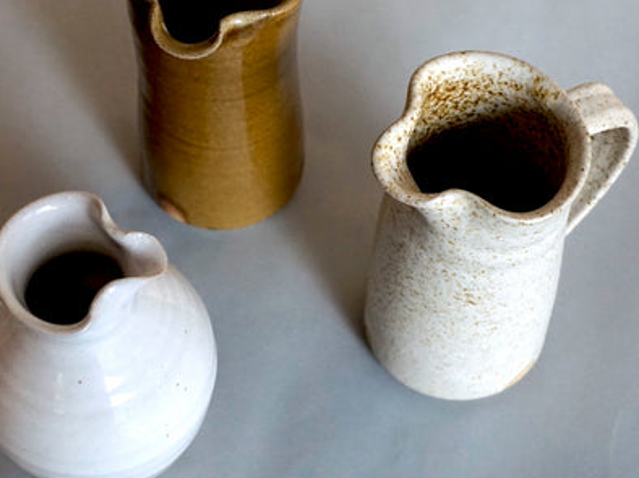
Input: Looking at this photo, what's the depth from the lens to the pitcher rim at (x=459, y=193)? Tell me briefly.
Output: 63.1 centimeters, roughly.
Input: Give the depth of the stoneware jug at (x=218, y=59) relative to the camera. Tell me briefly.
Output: 72.9 centimeters or so.
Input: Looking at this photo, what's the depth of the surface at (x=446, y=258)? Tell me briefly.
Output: 68.0 centimeters, roughly.
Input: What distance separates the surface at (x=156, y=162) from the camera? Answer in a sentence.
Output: The camera is 82.8 centimeters from the surface at (x=156, y=162).
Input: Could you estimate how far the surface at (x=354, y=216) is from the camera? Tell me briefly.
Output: Estimated at 87.3 centimeters.
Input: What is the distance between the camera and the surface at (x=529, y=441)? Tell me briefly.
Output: Depth: 78.1 centimeters.
